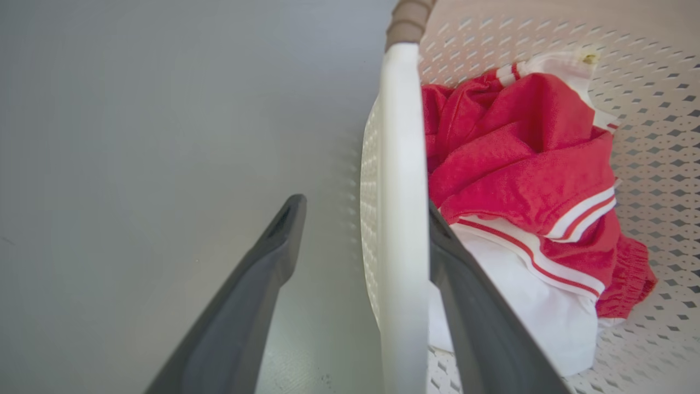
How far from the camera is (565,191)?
0.444 feet

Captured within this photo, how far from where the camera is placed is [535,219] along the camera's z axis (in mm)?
134

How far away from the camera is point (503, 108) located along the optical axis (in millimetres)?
159

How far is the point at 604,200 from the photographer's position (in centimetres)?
14.0

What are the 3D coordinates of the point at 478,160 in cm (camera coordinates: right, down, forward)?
(7.4, -1.6, 15.2)

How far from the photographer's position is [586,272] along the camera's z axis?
147 mm

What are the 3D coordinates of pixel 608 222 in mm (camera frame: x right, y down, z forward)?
(149, 20, 146)

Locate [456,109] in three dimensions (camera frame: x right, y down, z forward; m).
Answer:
(0.068, -0.050, 0.167)

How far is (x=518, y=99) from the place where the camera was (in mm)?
156

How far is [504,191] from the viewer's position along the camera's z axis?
14.1 cm

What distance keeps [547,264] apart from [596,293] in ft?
0.10

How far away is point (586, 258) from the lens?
149 millimetres

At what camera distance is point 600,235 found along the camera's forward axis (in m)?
0.14

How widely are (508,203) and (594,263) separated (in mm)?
69
